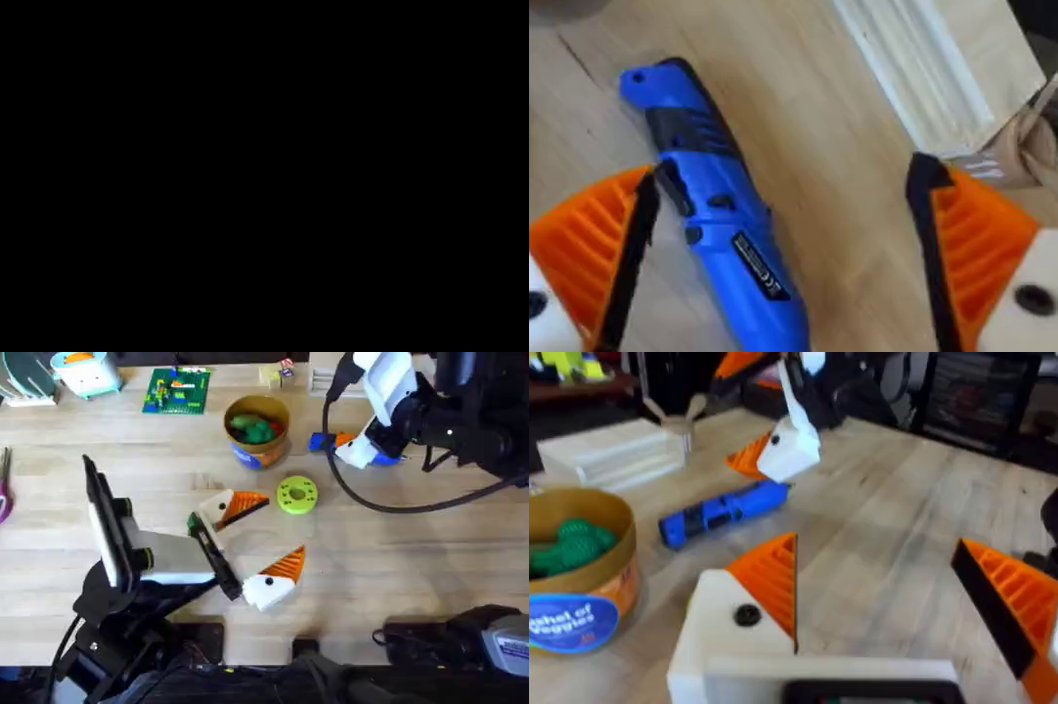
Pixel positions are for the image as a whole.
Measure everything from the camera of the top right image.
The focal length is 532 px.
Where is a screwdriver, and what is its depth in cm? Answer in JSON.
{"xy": [718, 233], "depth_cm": 30.1}
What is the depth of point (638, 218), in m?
0.159
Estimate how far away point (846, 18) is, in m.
0.413
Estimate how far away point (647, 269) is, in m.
0.317
